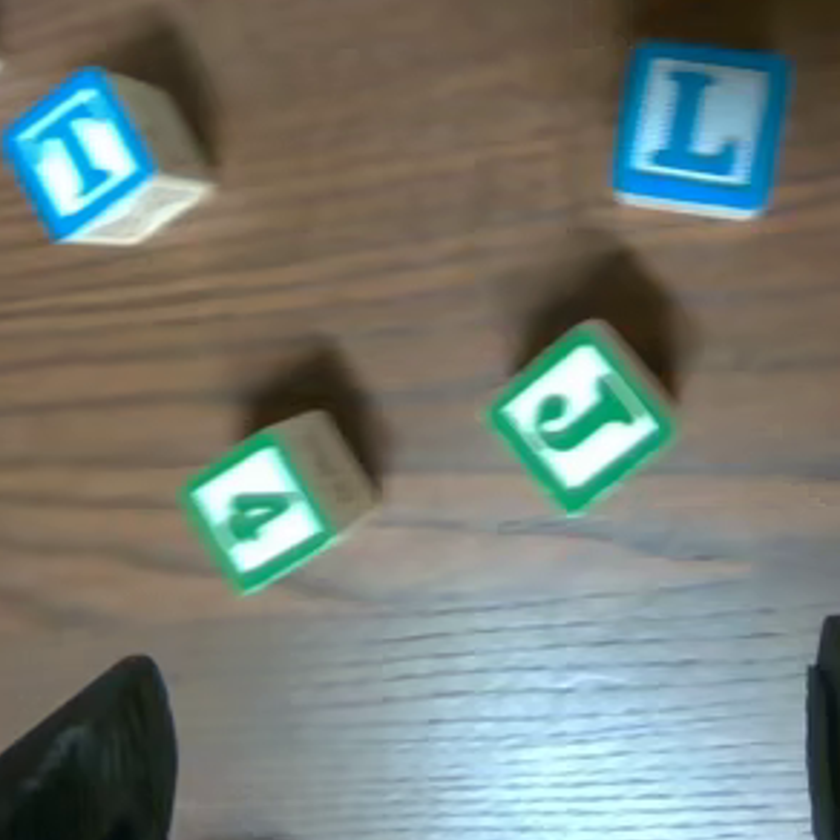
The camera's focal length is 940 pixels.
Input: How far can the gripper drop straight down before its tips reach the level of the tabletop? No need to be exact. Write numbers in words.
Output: thirteen centimetres
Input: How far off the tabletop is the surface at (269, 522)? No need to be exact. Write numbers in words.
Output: three centimetres
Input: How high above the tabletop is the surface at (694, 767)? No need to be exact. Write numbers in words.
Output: zero centimetres
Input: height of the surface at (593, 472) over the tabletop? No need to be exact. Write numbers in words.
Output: three centimetres
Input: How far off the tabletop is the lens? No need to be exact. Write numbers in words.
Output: twenty-two centimetres
